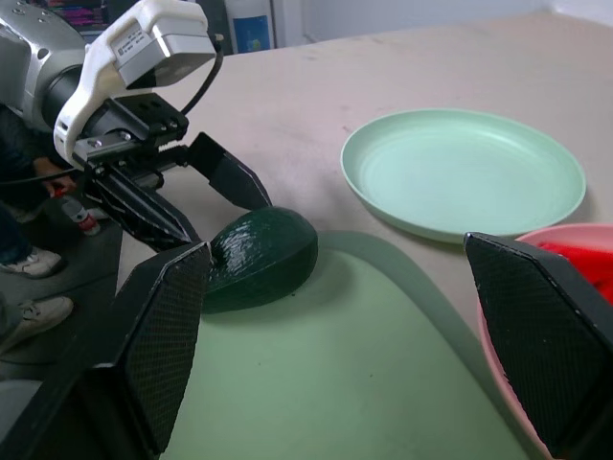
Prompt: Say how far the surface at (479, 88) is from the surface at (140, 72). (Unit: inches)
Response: Roughly 16.4 in.

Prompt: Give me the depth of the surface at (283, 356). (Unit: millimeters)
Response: I'd say 211 mm.

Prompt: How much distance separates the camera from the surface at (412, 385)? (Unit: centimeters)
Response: 19.2 cm, roughly.

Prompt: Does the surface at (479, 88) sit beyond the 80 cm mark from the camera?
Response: no

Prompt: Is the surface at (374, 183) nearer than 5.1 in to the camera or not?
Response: no

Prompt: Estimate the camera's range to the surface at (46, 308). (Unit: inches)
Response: About 43.8 in.

